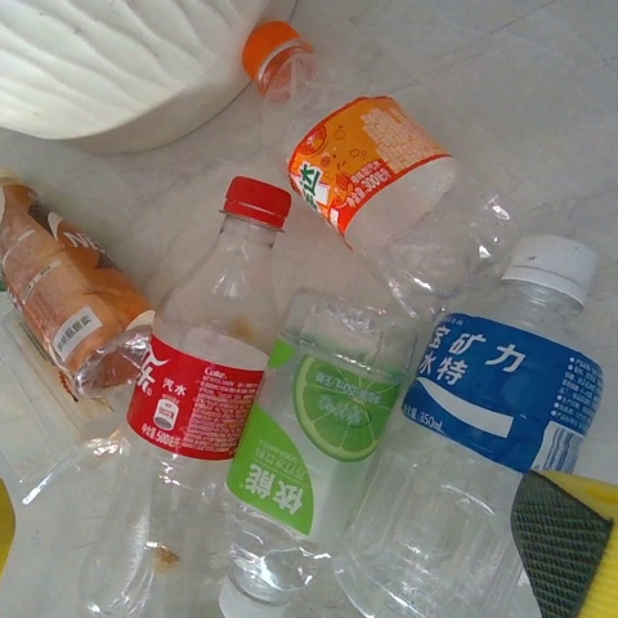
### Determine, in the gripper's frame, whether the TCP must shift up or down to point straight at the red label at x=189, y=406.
down

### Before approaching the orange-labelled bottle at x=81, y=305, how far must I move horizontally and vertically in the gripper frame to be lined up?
left by 0.086m, down by 0.034m

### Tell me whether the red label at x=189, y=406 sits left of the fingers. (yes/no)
yes

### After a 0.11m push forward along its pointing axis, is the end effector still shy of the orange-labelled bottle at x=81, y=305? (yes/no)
yes

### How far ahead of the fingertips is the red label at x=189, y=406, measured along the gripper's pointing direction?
0.114m

